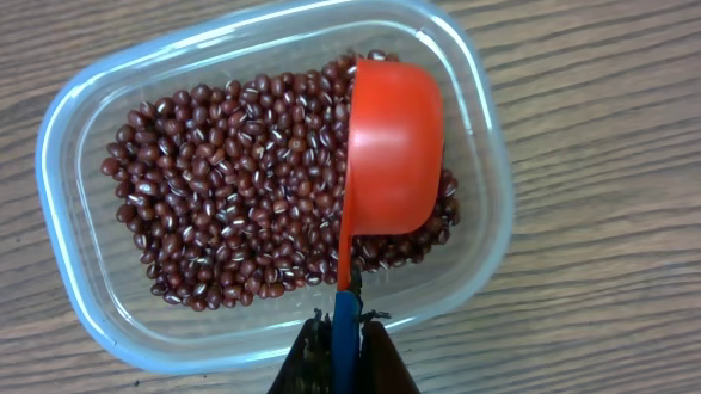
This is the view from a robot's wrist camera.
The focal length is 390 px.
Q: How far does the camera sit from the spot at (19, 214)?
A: 21.2 cm
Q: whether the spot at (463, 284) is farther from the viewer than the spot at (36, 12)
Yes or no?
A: no
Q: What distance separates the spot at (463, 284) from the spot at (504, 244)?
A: 2.0 cm
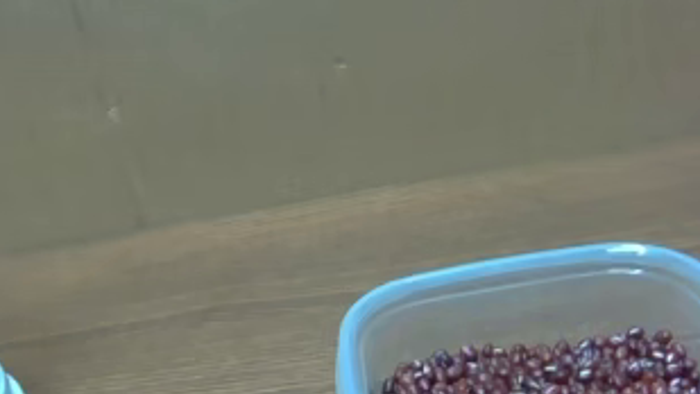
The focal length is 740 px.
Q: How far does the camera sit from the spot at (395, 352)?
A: 34.7 cm
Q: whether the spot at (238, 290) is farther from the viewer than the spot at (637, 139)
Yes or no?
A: no
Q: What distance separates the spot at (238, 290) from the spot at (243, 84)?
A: 17.3 cm
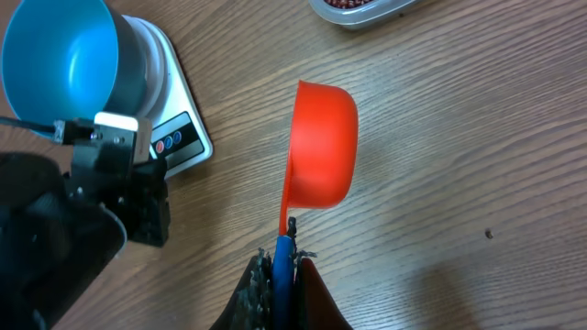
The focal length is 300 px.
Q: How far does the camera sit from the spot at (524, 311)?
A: 28.8 cm
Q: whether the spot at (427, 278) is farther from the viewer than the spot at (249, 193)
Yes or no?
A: no
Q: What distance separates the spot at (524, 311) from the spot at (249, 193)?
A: 30.9 cm
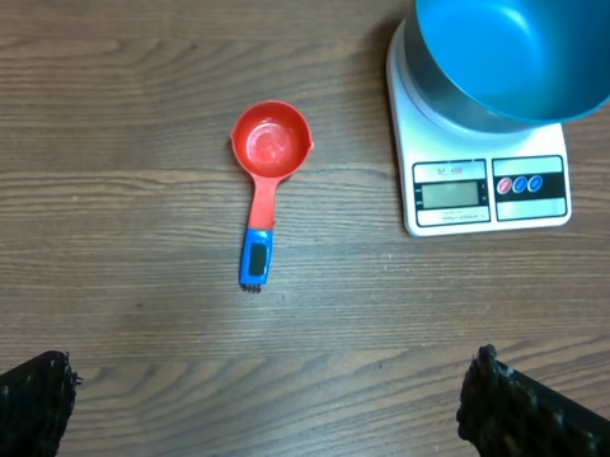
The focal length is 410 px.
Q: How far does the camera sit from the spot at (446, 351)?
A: 36.2 cm
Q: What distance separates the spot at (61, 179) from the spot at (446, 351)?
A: 35.7 cm
